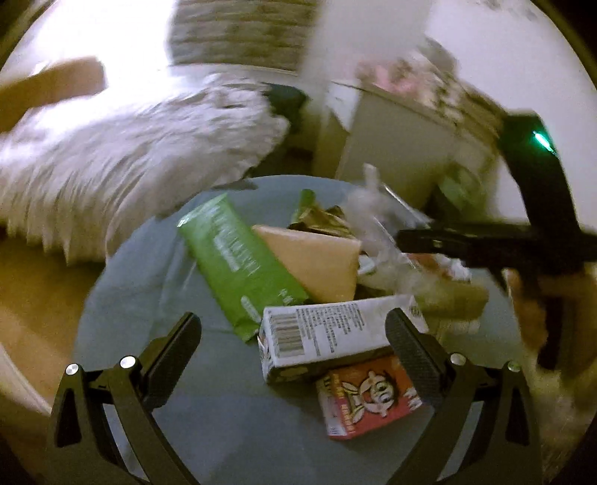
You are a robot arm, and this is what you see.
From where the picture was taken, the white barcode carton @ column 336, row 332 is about thirteen centimetres away.
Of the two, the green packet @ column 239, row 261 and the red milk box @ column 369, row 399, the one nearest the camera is the red milk box.
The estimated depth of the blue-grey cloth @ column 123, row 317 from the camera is fourteen centimetres.
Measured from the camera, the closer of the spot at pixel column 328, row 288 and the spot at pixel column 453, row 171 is the spot at pixel column 328, row 288.
